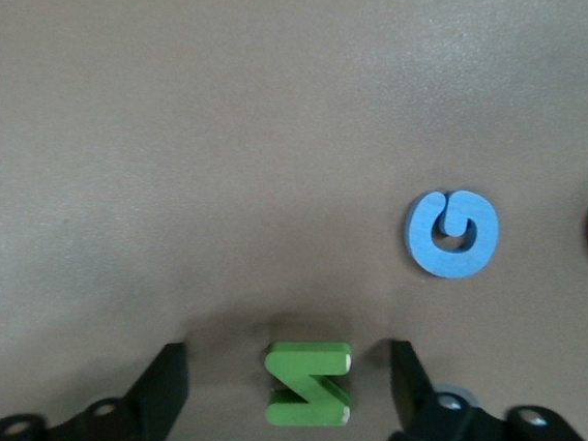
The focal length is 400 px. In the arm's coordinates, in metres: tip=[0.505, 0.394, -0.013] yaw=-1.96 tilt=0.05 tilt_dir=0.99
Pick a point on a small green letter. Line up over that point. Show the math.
Small green letter: at (314, 402)
Where the gripper would land: (288, 353)
Error right in the picture ≈ 0.012 m
Error up in the picture ≈ -0.013 m
Picture right, in the arm's axes = (cos(yaw), sin(yaw)) = (cos(-1.96), sin(-1.96)) = (-0.379, -0.925)
Picture up, in the arm's axes = (-sin(yaw), cos(yaw)) = (0.925, -0.379)
Move = error right · picture right + error up · picture up = 0.012 · (-0.379, -0.925) + (-0.013) · (0.925, -0.379) = (-0.017, -0.006) m
New position = tip + move = (0.505, 0.394) + (-0.017, -0.006) = (0.488, 0.388) m
Distance to move = √((-0.017)² + (-0.006)²) = 0.018 m
Already lined up (within 0.02 m)? 0.018 < 0.02, so yes
